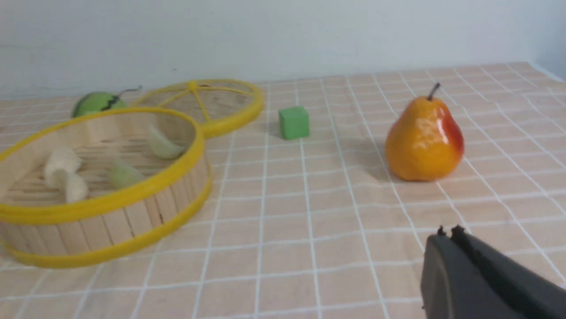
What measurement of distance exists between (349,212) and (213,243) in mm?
138

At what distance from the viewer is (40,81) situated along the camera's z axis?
0.777 m

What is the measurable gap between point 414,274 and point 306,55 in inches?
20.06

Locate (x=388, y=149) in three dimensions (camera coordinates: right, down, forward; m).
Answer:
(0.103, -0.018, 0.427)

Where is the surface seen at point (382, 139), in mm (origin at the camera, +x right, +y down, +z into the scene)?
(119, -36, 527)

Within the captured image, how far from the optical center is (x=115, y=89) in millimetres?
782

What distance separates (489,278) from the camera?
8.7cm

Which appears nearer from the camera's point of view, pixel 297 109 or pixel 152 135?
pixel 152 135

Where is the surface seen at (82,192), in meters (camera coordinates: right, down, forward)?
(-0.214, 0.026, 0.412)

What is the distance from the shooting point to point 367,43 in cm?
72.5

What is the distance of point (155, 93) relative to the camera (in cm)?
68.2

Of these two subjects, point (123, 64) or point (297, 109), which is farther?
point (123, 64)

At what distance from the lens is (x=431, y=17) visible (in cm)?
69.8

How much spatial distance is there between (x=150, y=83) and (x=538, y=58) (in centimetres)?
72.3

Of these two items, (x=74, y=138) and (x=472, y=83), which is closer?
(x=74, y=138)

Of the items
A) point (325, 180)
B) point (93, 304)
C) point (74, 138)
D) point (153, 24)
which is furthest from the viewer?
point (153, 24)

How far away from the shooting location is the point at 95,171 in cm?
46.9

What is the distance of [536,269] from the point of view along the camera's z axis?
31.9 centimetres

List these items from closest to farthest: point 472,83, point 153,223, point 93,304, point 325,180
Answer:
point 93,304
point 153,223
point 325,180
point 472,83

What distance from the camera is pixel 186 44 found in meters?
0.732

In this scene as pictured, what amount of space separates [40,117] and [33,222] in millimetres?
438

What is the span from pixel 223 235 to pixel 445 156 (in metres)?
0.234

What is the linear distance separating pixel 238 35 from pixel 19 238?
493 millimetres
